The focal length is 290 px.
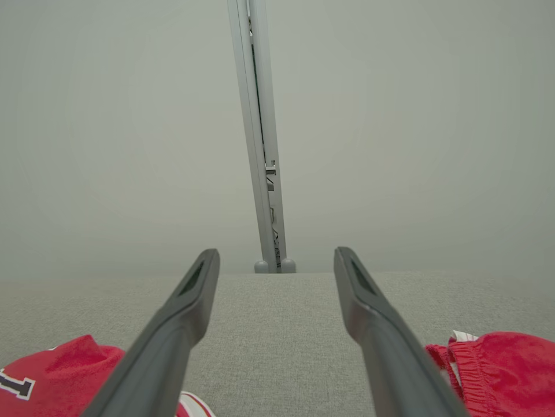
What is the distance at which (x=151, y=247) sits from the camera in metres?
0.76

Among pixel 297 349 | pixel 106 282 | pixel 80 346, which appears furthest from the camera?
pixel 106 282

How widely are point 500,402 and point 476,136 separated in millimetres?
572

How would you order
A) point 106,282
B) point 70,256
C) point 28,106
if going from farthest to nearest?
point 70,256
point 28,106
point 106,282

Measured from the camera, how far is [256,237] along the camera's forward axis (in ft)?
2.41

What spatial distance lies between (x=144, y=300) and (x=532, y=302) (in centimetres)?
51.7

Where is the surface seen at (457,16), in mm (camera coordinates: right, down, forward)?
(343, -366, 532)

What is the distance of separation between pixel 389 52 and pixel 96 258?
89.4 centimetres

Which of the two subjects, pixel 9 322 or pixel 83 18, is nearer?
pixel 9 322

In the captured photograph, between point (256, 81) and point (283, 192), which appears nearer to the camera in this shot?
point (256, 81)

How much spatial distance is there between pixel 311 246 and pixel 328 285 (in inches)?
12.79

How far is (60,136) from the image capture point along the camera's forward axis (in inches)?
26.50

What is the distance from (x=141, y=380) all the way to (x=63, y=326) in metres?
0.41

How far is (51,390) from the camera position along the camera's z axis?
0.17m

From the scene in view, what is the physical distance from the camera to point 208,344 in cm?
30.8

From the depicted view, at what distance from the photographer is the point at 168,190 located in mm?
705

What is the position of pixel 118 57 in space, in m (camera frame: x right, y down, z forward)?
(-0.348, -0.330, 0.603)

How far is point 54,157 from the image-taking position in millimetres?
693

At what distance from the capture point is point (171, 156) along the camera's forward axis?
0.67 metres

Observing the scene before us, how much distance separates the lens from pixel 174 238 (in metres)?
0.75

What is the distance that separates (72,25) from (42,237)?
1.842 ft

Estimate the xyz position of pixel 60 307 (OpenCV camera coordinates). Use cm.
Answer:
(-32.0, 14.7, 40.7)

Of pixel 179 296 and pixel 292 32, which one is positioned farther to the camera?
pixel 292 32
